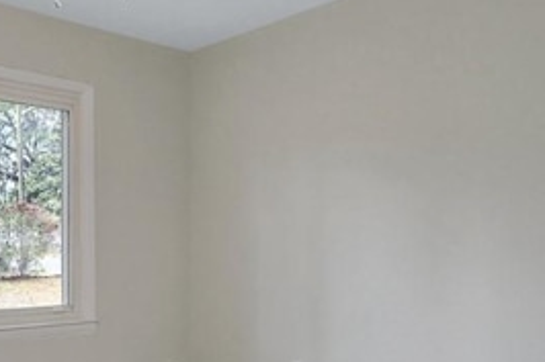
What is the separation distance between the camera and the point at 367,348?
11.1 ft

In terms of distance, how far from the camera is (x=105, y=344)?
368 cm

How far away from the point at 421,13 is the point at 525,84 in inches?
25.2

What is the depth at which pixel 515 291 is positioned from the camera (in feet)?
9.65

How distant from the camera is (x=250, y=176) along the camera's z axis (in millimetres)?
3991

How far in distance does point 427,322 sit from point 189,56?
7.72 feet

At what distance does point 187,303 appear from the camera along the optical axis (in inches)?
167

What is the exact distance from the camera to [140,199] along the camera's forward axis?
3.98 m

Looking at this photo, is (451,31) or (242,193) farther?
(242,193)

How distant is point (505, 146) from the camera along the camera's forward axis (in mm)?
3040

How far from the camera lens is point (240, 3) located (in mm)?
3606

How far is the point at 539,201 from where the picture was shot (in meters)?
2.92

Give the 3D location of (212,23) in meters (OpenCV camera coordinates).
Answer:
(-0.39, -0.94, 3.89)

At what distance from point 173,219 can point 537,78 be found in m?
2.22

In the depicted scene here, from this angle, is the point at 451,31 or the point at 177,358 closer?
the point at 451,31

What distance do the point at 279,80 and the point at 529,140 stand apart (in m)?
1.44

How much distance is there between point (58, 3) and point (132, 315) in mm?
1916

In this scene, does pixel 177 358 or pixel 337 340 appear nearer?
pixel 337 340

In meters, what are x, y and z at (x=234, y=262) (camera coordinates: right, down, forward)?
(-0.25, 0.53, 4.02)

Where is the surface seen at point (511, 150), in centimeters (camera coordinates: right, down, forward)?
(98, -12, 302)

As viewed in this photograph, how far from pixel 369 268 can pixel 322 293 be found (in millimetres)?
326
